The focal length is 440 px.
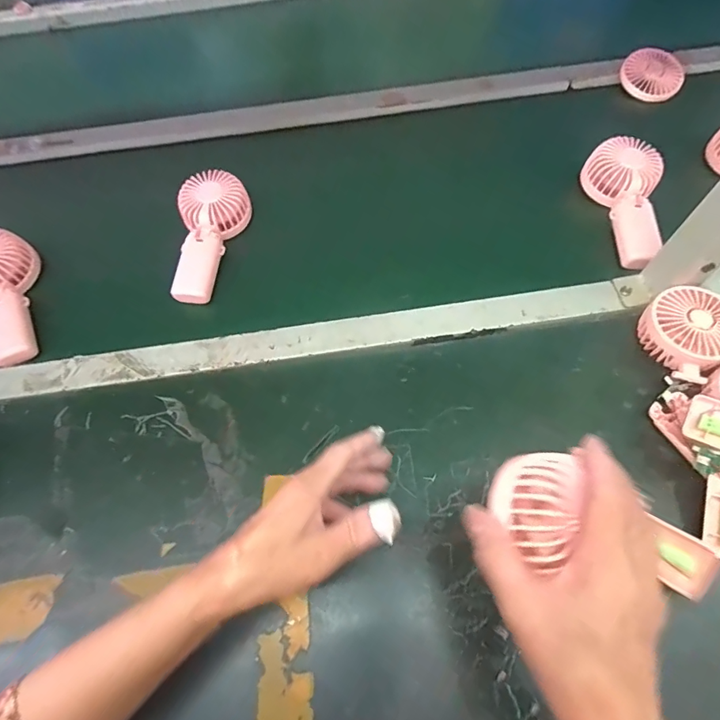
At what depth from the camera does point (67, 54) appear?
98.0 cm

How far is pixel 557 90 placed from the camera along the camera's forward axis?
0.720 meters

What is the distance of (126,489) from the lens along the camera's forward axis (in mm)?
433

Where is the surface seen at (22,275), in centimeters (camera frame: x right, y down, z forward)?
(-43.1, -10.7, 56.1)

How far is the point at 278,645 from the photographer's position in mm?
365

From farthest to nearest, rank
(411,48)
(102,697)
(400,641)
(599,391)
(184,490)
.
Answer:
1. (411,48)
2. (599,391)
3. (184,490)
4. (400,641)
5. (102,697)

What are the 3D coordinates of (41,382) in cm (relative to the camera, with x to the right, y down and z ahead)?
(-36.0, 2.6, 49.2)

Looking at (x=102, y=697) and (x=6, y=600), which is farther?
(x=6, y=600)

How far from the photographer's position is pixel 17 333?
51.2cm

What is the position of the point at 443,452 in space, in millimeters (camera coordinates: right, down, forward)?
(84, 94, 444)

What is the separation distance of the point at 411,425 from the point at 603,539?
0.788ft

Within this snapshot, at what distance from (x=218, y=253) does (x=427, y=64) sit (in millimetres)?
833

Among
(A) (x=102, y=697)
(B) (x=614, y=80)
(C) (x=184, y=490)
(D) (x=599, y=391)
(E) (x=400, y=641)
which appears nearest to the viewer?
(A) (x=102, y=697)

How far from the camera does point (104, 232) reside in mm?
667

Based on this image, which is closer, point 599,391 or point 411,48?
point 599,391

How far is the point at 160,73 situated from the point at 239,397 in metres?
0.998

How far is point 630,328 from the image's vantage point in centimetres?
49.7

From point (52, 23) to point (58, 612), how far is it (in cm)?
108.3

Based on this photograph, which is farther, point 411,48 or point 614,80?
point 411,48

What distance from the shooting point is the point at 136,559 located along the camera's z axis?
0.402 metres

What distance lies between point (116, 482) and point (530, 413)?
0.431m

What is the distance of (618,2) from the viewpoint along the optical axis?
102.3 centimetres

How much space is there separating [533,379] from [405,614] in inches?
10.67
